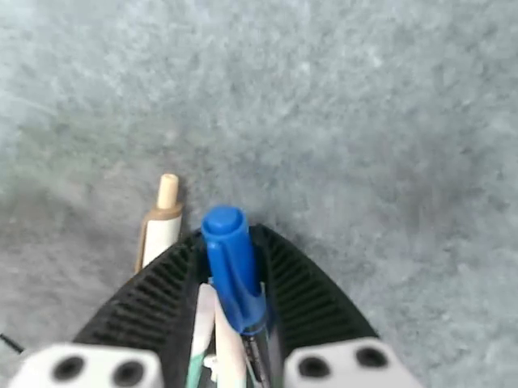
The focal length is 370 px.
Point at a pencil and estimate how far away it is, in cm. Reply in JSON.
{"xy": [158, 226], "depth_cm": 12.5}
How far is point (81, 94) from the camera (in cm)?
11.5
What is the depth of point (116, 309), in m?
0.091
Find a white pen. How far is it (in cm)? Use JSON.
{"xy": [203, 318], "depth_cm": 12.9}
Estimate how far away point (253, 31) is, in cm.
10.4
